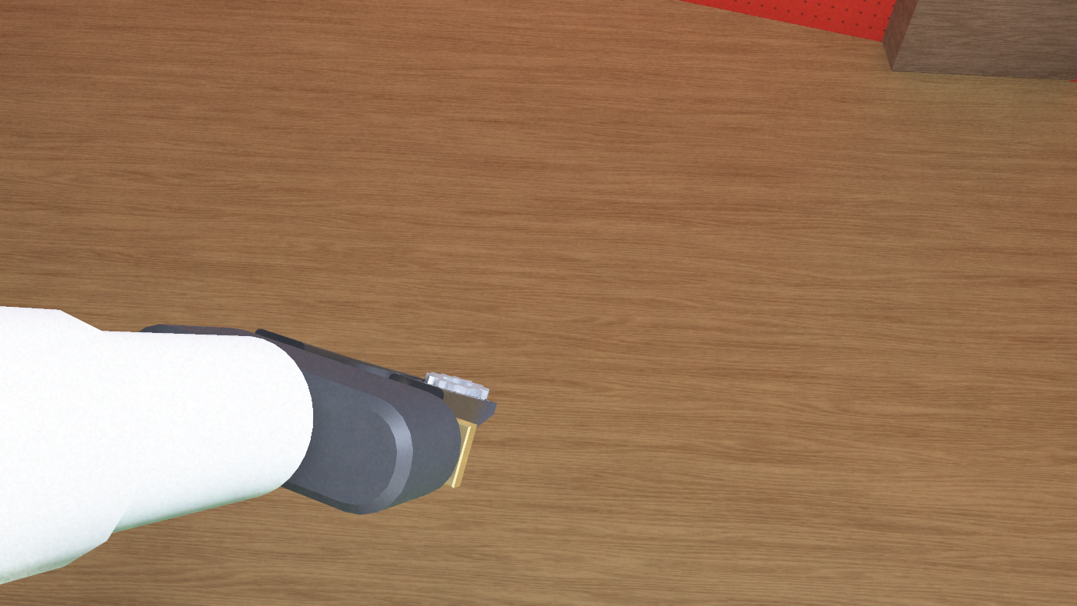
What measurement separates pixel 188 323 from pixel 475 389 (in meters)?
1.363

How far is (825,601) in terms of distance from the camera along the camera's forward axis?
1303mm

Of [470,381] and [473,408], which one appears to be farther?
[470,381]

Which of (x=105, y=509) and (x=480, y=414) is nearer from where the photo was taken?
(x=105, y=509)

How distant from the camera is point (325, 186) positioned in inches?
71.91

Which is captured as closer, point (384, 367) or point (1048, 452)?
point (384, 367)

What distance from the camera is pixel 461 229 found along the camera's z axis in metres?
1.758

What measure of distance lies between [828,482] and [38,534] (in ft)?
4.600

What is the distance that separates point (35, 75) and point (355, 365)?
2.077 metres

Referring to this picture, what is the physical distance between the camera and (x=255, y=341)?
23.1cm

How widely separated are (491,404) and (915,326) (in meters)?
1.445

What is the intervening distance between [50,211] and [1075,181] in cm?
205.1

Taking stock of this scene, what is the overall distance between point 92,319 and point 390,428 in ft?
5.113

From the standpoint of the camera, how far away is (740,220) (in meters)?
1.790

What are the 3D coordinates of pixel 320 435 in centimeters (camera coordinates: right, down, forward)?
(-5.6, 3.4, 23.5)

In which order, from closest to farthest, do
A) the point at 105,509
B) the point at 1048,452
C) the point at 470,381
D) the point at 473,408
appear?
the point at 105,509, the point at 473,408, the point at 470,381, the point at 1048,452

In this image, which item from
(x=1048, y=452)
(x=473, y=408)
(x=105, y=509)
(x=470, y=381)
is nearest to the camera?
(x=105, y=509)

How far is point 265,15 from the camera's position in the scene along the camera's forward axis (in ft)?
7.222

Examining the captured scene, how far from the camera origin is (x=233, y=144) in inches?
74.88

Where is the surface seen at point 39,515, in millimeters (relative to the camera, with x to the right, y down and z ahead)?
(-81, 35, 149)

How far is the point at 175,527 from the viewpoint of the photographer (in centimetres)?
135.4

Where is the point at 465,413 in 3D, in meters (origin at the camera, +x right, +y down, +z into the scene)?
(-0.026, 0.039, 0.321)

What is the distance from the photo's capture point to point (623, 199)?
71.68 inches
